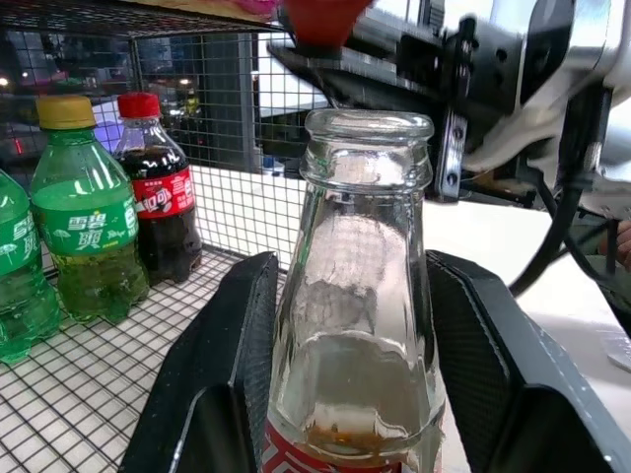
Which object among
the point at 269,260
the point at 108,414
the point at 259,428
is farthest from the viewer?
the point at 108,414

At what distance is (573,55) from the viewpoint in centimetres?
13.2

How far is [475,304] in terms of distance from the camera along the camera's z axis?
0.250ft

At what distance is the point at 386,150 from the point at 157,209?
0.853 ft

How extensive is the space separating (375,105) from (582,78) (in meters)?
0.074

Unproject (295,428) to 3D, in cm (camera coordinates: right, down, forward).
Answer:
(-0.5, 4.8, 9.7)

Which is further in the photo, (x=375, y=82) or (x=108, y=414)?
(x=108, y=414)

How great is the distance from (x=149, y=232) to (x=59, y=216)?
73mm

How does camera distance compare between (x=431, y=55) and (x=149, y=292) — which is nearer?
(x=431, y=55)

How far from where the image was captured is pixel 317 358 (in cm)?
9.1

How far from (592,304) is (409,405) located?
13.00 inches

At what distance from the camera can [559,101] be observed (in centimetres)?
14.8

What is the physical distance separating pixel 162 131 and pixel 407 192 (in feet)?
0.898

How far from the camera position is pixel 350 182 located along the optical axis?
0.088 m

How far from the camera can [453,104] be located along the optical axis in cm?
14.6

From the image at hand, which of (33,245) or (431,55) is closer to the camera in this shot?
(431,55)

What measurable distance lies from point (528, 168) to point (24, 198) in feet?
0.942

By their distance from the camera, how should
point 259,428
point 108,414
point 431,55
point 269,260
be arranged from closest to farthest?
point 259,428
point 269,260
point 431,55
point 108,414

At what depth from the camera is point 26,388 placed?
22.8cm

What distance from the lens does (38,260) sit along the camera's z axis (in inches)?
9.67

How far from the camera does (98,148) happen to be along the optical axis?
26.3 centimetres

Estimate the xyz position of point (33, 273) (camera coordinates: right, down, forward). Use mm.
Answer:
(-178, 23, 241)

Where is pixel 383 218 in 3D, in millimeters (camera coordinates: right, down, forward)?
(15, -4, 87)
